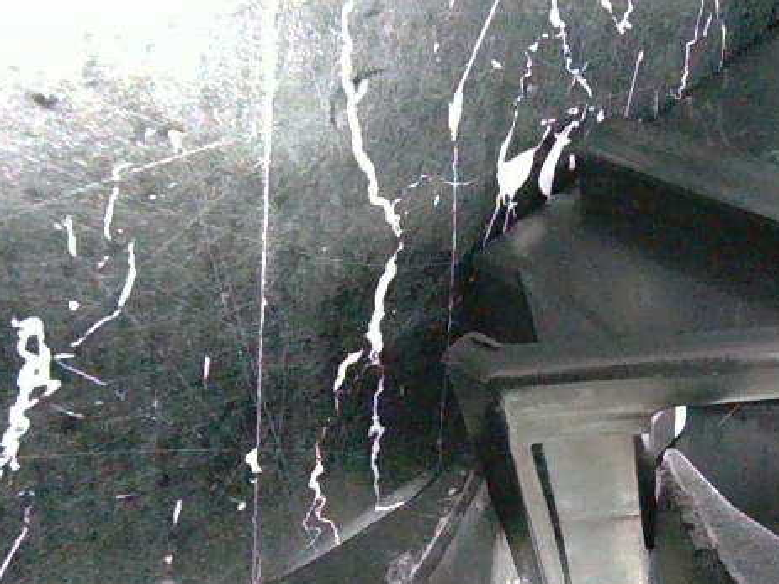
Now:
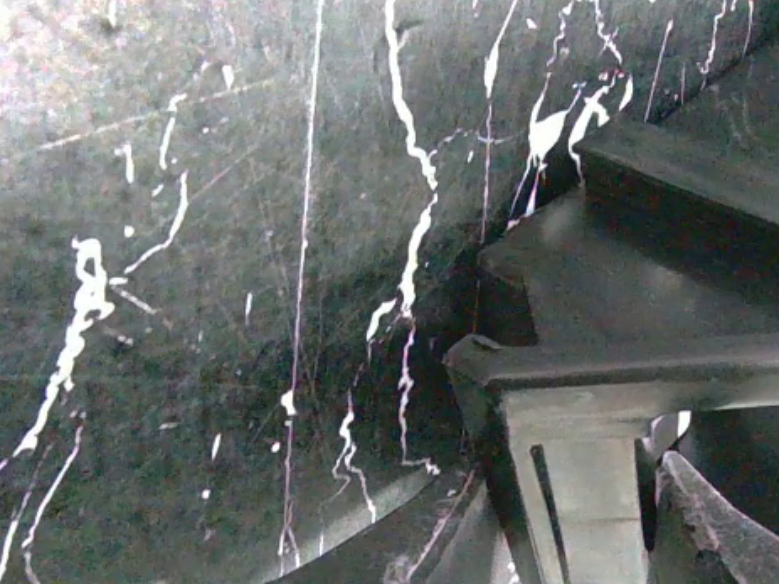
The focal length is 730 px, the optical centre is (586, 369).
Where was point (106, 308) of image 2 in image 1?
[52, 385]
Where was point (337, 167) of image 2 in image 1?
[295, 223]
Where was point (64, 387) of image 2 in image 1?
[10, 468]
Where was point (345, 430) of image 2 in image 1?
[314, 482]
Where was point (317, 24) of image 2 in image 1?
[268, 81]
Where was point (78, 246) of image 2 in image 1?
[18, 325]
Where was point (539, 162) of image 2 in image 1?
[508, 201]
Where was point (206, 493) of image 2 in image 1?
[168, 559]
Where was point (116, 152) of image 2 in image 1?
[56, 226]
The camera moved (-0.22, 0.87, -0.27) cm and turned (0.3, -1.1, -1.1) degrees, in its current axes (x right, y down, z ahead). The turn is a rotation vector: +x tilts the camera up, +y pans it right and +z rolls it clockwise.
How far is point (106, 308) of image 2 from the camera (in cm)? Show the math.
In image 1: (52, 385)
Lens distortion: too large to triangulate
Estimated depth ≈ 8.8 cm
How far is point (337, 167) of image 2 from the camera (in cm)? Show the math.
In image 1: (295, 223)
Lens distortion: small
Without the rotation = (295, 223) rotated by (-0.3, 1.1, 1.1) degrees = (314, 223)
Disparity in y = 223 − 167 = 56 px
Pixels from centre = 223 − 369 = -146 px
Depth = (focal length × move down − pixels from centre × move ahead) ÷ disparity = (730 × 0.87 − (-146) × (-0.27)) ÷ 56 = (635.1 − 39.42) ÷ 56 = 595.68 ÷ 56 = 10.6 cm
